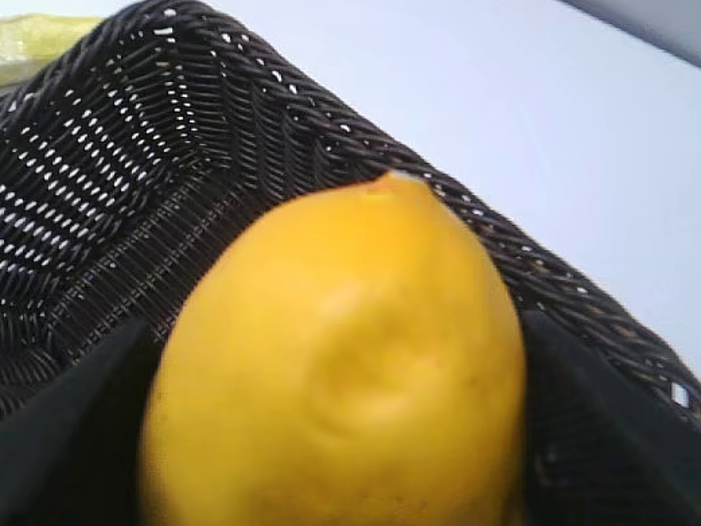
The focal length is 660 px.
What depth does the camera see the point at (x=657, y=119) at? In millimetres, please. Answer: Looks like 336 mm.
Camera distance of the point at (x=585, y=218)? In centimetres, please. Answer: It's about 32.2 cm away.
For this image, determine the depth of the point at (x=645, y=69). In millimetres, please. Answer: About 345 mm from the camera.
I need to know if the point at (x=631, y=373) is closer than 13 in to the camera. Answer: Yes
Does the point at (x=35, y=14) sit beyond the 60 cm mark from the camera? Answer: No
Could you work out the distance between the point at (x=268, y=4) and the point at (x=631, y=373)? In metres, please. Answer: approx 0.286 m
